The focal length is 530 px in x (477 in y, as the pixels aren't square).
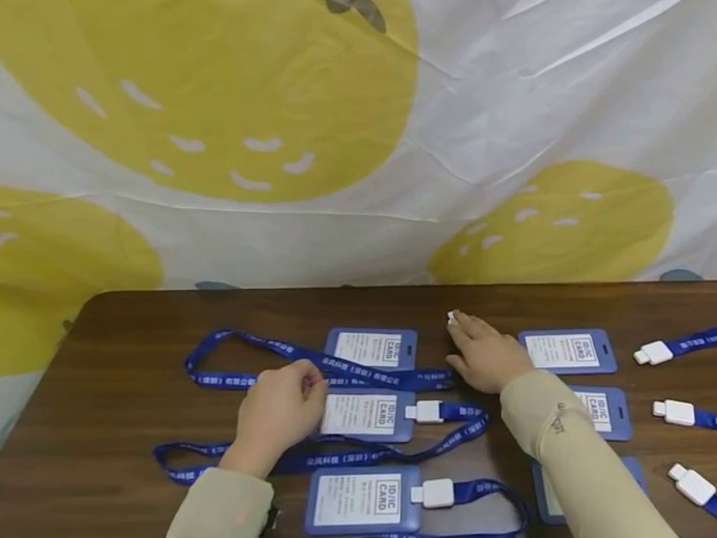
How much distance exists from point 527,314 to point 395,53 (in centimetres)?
40.4

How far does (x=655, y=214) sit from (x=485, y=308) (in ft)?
0.800

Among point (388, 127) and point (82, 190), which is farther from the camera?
point (82, 190)

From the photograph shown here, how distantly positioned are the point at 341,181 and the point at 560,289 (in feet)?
1.174

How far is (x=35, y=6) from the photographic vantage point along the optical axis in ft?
1.338

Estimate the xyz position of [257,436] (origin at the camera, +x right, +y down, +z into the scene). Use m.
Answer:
(-0.080, 0.151, 0.451)

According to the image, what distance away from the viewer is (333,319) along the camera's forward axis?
2.290ft

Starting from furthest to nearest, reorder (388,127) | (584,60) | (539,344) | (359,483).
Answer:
(539,344)
(359,483)
(388,127)
(584,60)

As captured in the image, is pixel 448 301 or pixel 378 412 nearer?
pixel 378 412

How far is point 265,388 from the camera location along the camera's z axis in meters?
0.487

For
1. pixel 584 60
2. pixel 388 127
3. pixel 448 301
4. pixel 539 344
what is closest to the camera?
pixel 584 60

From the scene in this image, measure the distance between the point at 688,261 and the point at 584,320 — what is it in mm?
164

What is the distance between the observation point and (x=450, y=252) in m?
0.640

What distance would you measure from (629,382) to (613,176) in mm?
259

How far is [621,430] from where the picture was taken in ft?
1.749

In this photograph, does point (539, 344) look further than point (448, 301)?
No

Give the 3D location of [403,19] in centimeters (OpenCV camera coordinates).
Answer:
(3.3, -20.0, 38.6)

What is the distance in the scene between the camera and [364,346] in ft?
2.133

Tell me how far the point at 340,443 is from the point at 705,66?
51.9cm

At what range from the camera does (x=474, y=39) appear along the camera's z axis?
40.1cm

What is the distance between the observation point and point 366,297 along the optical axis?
72.7cm

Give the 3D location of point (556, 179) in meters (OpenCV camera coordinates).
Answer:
(0.203, -0.103, 0.524)

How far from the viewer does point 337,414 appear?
590mm
